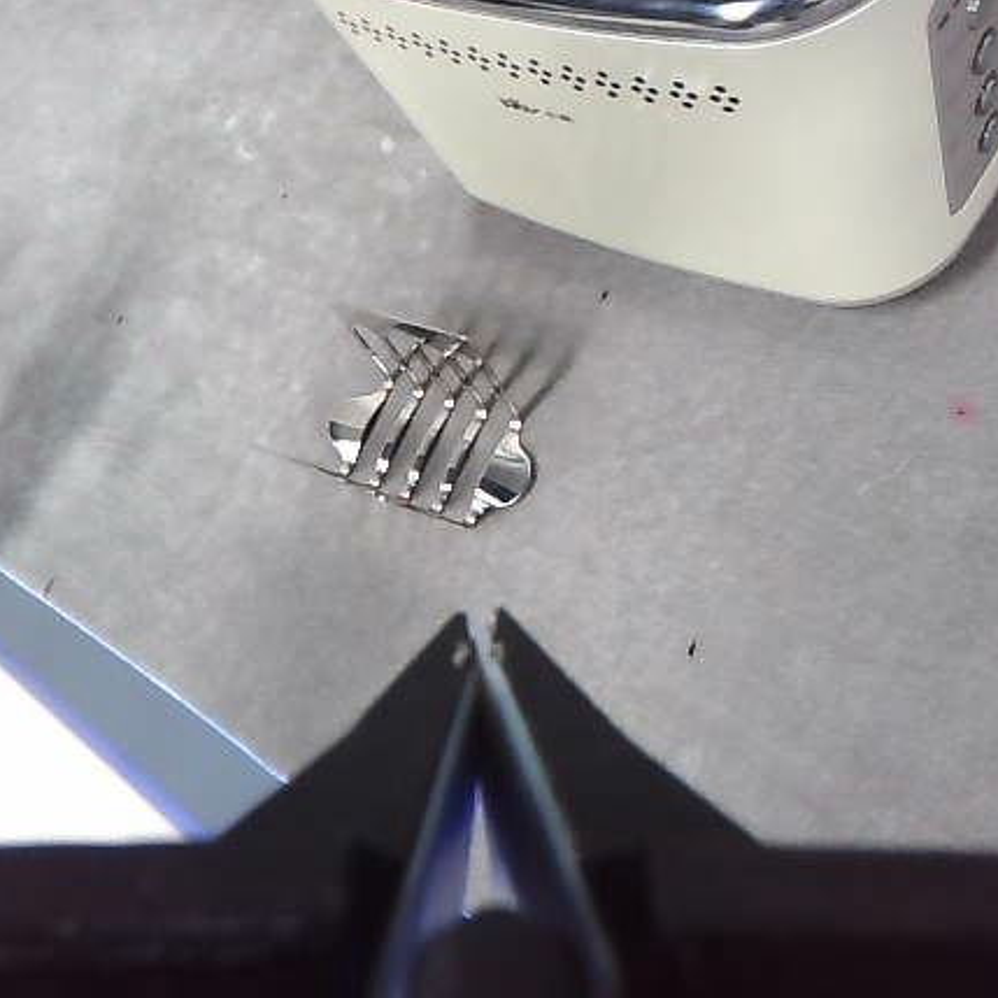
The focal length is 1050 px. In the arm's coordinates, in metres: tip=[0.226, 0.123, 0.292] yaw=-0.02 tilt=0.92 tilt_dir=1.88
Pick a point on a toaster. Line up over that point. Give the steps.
Toaster: pixel (775, 91)
Spot straight below the gripper: (799, 885)
Offset right in the picture ≈ 0.039 m, after correcting for the viewing angle (in raw pixels, the point is left of the landing spot)
Offset up in the picture ≈ 0.193 m
Picture right, in the arm's axes = (cos(yaw), sin(yaw)) = (cos(-0.02), sin(-0.02)) = (1.000, -0.020)
Picture up, in the arm's axes = (-sin(yaw), cos(yaw)) = (0.020, 1.000)
Move = offset right × picture right + offset up × picture up = 0.039 × (1.000, -0.020) + 0.193 × (0.020, 1.000) = (0.043, 0.192) m
Goal = tip + move = (0.226, 0.123) + (0.043, 0.192) = (0.269, 0.315) m
Length of the move = √(0.043² + 0.192²) = 0.197 m
Lined up already (within 0.02 m)? 0.197 ≥ 0.02, so no
